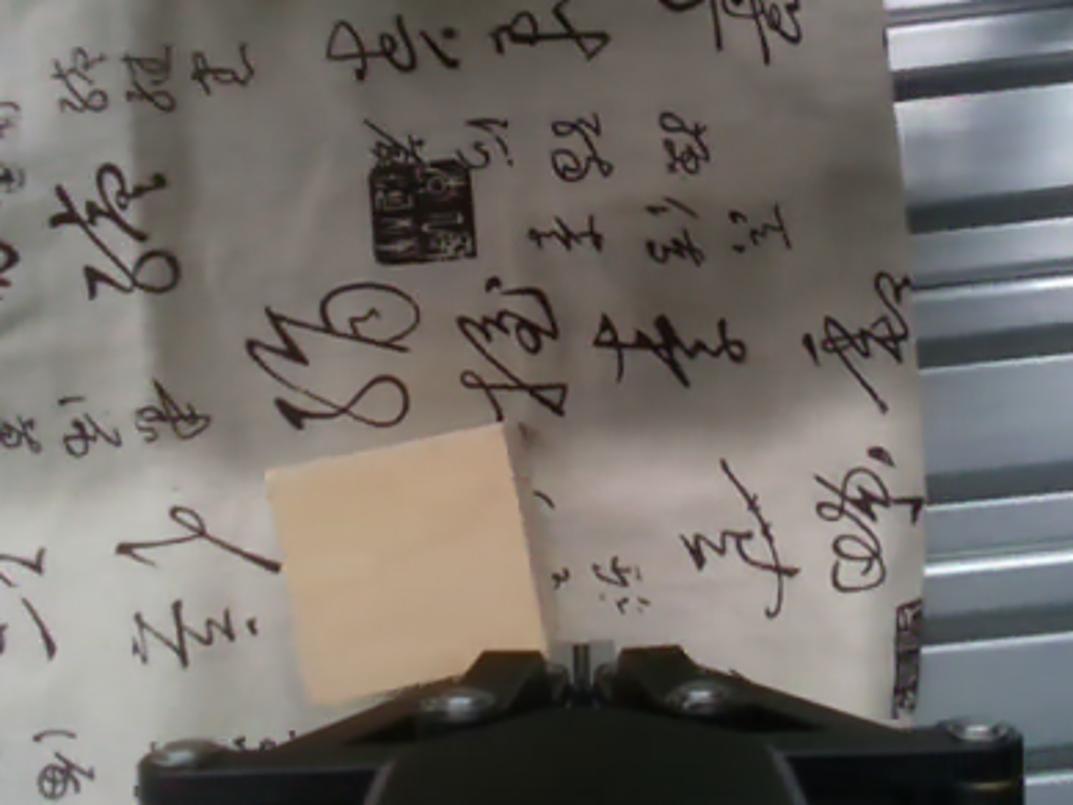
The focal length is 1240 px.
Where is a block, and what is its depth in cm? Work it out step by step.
Location: (412, 574)
Edge pixels: (288, 589), (527, 544)
Size in the image = sqrt((527 - 288)^2 + (589 - 544)^2) = 243 px
Physical size: about 6.0 cm
Distance = focal length * physical size / size in the image = 1240 * 6.0 / 243 = 30.6 cm
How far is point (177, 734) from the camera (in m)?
0.364
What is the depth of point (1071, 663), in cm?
36.1
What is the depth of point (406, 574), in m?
0.310
